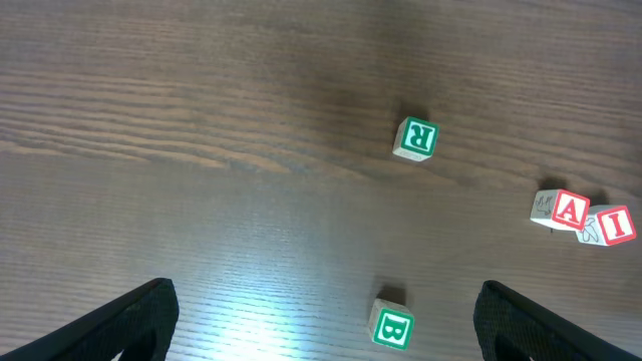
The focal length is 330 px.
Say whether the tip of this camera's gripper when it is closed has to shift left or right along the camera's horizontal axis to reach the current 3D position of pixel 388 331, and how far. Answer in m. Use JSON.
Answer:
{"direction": "right", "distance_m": 0.055}

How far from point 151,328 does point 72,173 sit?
11.71 inches

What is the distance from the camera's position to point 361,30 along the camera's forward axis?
0.326m

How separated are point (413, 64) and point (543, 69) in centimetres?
13.3

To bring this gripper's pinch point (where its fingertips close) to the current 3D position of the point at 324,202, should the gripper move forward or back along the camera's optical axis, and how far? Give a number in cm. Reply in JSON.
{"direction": "forward", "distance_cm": 21.4}

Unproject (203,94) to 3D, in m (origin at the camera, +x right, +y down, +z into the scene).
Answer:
(-0.117, -0.084, 0.315)

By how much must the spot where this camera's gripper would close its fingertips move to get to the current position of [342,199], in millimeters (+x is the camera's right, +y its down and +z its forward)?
(19, -16, 215)

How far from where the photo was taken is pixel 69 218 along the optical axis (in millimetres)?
302

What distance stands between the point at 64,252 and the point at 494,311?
1.173 feet

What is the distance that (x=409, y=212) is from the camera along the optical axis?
1.020 feet

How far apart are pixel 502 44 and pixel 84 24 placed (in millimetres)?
418

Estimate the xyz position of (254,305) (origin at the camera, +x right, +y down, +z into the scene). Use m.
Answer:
(-0.064, 0.115, 0.299)

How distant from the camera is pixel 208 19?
1.058ft

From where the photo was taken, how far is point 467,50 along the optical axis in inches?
12.86

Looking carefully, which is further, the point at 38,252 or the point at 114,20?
the point at 114,20

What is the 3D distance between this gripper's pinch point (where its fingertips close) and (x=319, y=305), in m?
0.221

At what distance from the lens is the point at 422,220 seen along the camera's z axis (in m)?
0.311

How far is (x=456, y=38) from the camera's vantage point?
12.90 inches

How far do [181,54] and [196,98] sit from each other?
1.88 inches

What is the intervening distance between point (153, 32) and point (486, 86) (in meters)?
0.334

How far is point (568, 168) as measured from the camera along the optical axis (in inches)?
12.53

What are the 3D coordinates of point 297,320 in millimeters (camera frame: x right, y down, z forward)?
(-24, 129, 299)

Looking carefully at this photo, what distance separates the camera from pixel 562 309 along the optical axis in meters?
0.306
